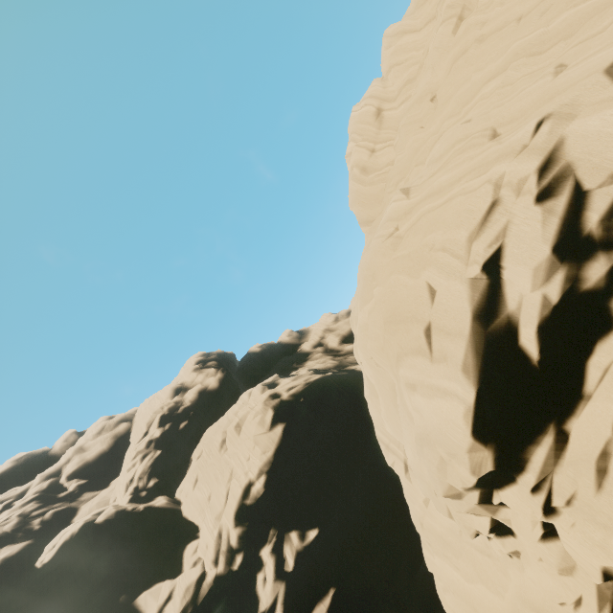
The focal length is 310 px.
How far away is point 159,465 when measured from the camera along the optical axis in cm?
5759

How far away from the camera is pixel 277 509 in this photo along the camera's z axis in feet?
135

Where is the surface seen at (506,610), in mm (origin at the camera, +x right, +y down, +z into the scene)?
(9102, 13860, 13969)

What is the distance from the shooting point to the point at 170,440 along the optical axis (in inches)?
2399

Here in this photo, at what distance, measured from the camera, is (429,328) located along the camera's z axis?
993 cm

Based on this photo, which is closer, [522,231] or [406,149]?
[522,231]

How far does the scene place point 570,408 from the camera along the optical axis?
8625mm

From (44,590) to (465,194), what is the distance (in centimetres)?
6980

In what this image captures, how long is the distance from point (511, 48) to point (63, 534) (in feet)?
244

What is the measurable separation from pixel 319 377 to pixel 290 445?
13534mm

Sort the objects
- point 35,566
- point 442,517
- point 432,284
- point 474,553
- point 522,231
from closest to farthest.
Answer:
point 522,231 < point 432,284 < point 474,553 < point 442,517 < point 35,566

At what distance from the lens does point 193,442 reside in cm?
6188

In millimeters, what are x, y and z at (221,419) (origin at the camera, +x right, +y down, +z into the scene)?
(-15902, 21113, 57500)

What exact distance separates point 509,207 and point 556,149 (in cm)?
172

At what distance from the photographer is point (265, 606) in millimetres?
36375

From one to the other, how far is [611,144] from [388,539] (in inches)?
1857

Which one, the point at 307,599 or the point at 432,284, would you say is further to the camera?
the point at 307,599

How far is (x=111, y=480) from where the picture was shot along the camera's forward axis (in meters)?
64.4

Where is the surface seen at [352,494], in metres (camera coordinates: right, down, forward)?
(6.62, 26.83, 43.69)

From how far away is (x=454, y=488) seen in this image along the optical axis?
1092 centimetres

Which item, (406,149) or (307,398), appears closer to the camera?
(406,149)

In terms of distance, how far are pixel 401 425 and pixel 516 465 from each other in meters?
5.00

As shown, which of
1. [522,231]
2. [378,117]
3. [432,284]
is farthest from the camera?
[378,117]
